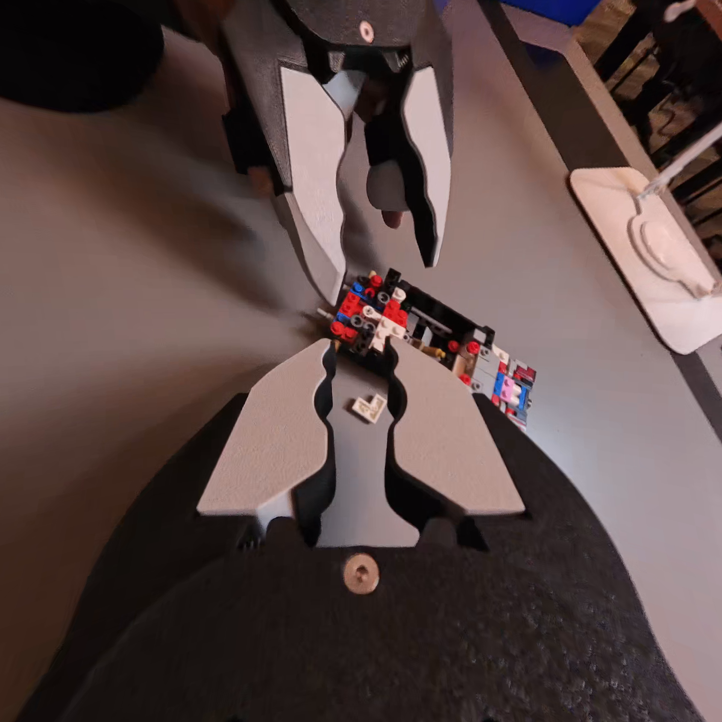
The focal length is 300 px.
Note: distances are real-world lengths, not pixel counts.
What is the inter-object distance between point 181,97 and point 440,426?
0.273 m

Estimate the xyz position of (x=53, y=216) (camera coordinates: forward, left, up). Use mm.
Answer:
(157, 159, 75)

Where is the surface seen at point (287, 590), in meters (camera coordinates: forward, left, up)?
(0.048, 0.012, -0.036)

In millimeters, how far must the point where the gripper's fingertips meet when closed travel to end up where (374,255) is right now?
100

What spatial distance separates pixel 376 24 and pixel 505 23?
0.471m

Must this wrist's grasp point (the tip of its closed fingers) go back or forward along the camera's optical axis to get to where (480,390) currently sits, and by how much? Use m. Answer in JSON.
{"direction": "forward", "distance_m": 0.037}

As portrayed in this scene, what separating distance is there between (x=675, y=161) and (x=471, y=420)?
448 millimetres

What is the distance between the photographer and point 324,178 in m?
0.130

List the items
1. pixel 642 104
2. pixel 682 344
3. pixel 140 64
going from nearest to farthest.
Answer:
pixel 140 64
pixel 682 344
pixel 642 104

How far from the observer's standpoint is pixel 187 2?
0.132 meters

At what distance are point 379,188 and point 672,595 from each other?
0.340 metres

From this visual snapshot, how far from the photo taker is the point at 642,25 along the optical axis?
1.598 m

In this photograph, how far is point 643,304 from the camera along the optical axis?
0.302 metres

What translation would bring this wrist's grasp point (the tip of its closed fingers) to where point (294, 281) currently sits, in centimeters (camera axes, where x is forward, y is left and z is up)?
(4.6, 4.2, 4.2)

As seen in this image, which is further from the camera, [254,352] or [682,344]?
[682,344]

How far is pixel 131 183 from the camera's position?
176mm

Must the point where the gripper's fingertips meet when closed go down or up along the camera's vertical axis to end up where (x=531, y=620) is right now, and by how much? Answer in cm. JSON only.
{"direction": "down", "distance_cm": 4.6}

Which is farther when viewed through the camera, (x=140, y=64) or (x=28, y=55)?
(x=140, y=64)

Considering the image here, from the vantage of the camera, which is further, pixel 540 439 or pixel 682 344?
pixel 682 344

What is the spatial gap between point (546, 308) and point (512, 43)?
0.399 metres

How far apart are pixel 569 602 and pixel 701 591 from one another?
302 millimetres

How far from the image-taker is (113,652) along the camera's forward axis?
0.136ft

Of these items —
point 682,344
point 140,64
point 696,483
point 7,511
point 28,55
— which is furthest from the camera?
point 682,344

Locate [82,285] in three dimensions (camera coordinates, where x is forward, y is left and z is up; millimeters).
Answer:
(151, 139, 38)

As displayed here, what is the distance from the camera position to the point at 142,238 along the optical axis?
16.8 centimetres

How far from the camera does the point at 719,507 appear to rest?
0.254m

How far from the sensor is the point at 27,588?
11.3 cm
